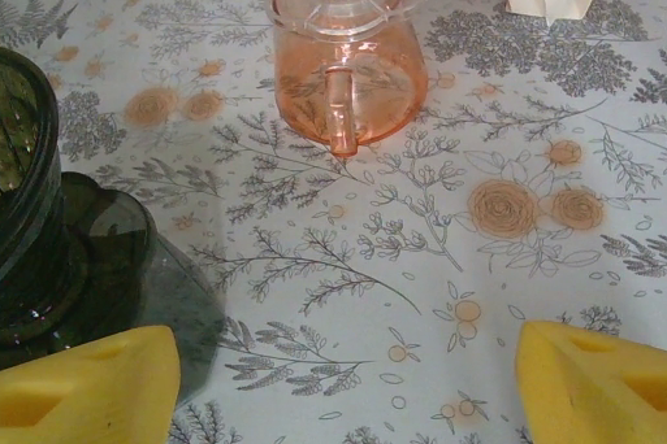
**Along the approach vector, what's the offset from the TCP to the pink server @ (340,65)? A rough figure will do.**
Approx. 0.20 metres

